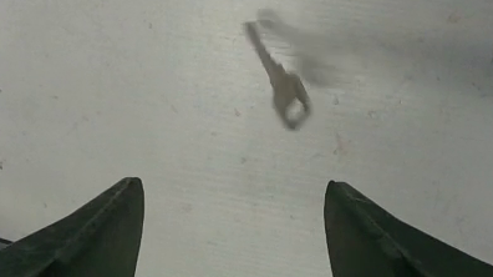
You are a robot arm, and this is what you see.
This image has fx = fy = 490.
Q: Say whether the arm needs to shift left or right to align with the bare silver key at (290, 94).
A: right
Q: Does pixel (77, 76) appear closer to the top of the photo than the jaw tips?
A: yes
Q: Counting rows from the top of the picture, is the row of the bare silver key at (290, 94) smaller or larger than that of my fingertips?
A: smaller
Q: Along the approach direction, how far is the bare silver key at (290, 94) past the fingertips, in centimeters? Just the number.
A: 8
